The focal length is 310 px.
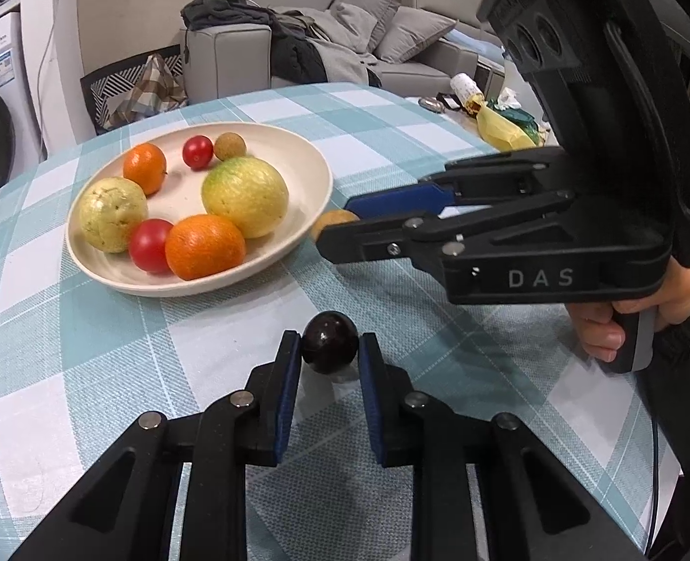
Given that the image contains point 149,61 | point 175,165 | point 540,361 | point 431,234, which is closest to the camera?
point 431,234

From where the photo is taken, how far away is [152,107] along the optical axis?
998 mm

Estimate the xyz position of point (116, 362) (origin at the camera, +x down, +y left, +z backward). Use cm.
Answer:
(4.5, 11.7, -12.1)

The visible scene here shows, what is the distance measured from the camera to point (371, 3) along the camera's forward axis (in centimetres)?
93.6

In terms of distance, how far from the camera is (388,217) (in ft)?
0.409

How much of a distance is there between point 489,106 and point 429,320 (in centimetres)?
71.5

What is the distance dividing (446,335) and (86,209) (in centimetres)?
21.7

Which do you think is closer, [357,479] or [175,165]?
[357,479]

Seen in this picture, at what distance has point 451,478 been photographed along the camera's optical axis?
5.4 centimetres

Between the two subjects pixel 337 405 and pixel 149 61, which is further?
pixel 149 61

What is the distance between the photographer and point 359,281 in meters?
0.179

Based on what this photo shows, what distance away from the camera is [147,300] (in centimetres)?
14.8

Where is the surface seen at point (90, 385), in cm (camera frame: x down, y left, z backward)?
(5.7, 12.9, -10.9)

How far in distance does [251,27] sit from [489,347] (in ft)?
3.227

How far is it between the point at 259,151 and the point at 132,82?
1.430 metres

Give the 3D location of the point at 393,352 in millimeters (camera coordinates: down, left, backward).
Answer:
(37, -25, -151)

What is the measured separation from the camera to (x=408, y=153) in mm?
298

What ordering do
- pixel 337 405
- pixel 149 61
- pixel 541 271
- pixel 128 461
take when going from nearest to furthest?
pixel 128 461 < pixel 541 271 < pixel 337 405 < pixel 149 61

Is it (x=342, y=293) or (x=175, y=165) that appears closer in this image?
(x=342, y=293)

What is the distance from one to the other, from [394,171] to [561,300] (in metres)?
0.223

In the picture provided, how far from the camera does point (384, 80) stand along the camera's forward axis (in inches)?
40.71

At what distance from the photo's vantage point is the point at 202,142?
0.215 m

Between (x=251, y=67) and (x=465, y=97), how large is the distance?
0.635 meters
